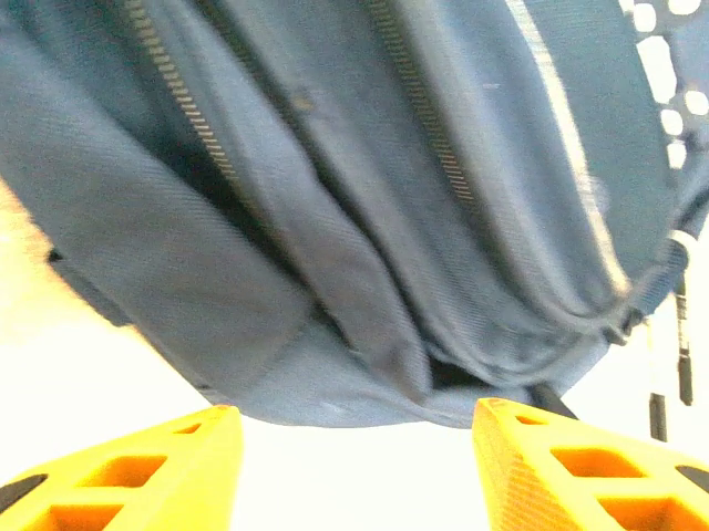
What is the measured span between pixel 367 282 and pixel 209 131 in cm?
5.2

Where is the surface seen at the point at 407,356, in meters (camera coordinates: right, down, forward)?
(0.016, 0.027, 0.123)

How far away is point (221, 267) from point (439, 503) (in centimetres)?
17.1

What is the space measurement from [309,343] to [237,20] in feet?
0.275

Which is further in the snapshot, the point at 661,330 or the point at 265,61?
the point at 661,330

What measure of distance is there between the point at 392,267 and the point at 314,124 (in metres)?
0.043

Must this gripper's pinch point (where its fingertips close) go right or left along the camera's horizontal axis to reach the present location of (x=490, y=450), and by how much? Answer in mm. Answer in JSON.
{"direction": "right", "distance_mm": 27}

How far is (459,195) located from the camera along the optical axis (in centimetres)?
11.8

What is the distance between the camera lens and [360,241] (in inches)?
4.32

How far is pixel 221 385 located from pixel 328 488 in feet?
0.253

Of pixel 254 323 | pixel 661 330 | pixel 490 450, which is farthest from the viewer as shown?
pixel 661 330

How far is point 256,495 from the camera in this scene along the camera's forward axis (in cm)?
15.3

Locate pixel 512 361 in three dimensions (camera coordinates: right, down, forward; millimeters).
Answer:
(54, 33, 142)

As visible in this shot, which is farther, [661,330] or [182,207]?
[661,330]

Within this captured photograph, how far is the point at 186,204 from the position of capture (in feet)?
0.327

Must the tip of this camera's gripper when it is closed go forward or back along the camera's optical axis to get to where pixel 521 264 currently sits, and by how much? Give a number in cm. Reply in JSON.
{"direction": "forward", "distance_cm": 3.0}

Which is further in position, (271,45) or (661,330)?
(661,330)

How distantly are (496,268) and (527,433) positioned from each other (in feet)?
0.204

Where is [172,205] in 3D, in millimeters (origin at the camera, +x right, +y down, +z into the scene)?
(-41, -13, 99)

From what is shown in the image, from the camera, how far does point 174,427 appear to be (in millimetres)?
80

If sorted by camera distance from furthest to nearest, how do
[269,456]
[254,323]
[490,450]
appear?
[269,456], [254,323], [490,450]

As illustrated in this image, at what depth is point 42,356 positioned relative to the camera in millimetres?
119

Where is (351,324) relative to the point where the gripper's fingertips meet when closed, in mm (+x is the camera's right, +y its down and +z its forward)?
(0, -17, 25)

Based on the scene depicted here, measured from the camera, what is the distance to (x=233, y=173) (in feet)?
0.318

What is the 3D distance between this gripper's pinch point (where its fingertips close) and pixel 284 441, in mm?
79

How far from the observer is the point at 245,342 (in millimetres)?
119

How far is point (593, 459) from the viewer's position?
0.072 metres
